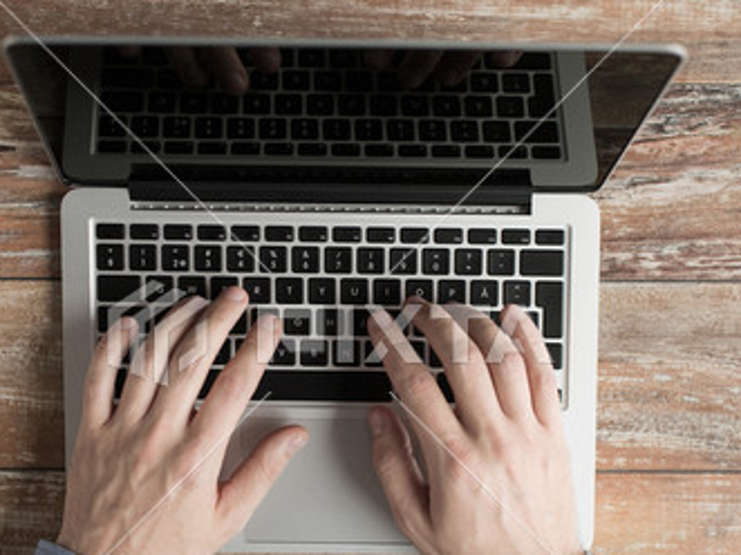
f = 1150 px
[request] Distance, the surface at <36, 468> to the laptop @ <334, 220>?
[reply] 23.4 centimetres
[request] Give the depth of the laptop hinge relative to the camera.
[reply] 65.3 centimetres
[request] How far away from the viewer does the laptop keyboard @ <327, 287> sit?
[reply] 66.1 centimetres
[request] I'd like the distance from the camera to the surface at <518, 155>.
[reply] 63.4 centimetres
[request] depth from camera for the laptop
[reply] 66.1 centimetres
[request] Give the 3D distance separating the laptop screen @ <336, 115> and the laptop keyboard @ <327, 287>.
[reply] 10.2 centimetres
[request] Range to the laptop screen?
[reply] 61.1 centimetres
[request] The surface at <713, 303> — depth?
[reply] 68.7 centimetres
